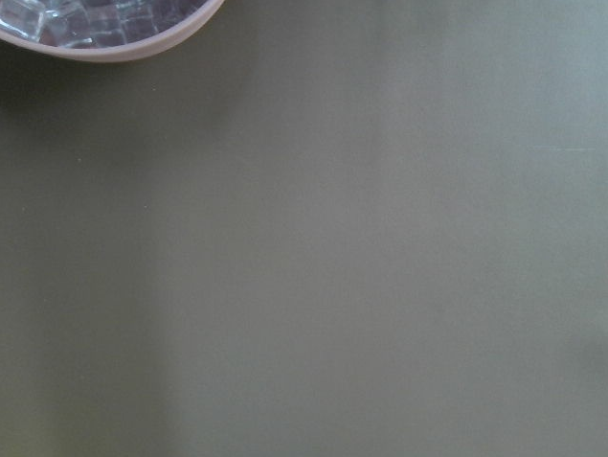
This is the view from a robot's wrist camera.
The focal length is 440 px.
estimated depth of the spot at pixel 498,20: 36.7 centimetres
